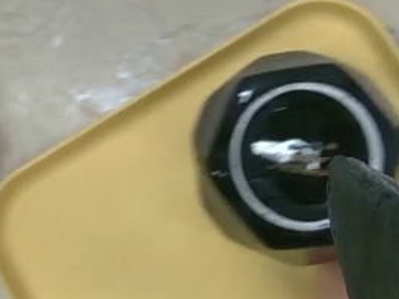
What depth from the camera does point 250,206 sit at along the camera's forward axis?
21.2 cm

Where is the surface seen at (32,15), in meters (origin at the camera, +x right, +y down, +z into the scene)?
(-0.089, -0.071, 0.338)

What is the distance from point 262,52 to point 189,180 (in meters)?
0.073

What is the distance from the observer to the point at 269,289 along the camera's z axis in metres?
0.322

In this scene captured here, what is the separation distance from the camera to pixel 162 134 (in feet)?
1.074

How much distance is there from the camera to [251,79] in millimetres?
218

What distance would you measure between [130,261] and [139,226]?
0.060 ft

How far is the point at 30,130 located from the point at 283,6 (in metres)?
0.142

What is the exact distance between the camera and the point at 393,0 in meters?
0.325

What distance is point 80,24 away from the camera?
336mm

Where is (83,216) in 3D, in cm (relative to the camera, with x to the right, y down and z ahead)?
(-5.8, 3.3, 32.9)

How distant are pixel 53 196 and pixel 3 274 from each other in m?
0.045

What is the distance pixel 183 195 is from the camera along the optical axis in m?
0.326

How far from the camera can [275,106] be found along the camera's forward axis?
0.212m

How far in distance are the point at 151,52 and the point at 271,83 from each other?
0.131 m

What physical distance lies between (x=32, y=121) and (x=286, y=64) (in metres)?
0.162

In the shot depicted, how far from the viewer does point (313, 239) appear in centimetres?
21.1

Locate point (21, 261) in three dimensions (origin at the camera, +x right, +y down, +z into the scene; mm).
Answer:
(-90, 56, 330)
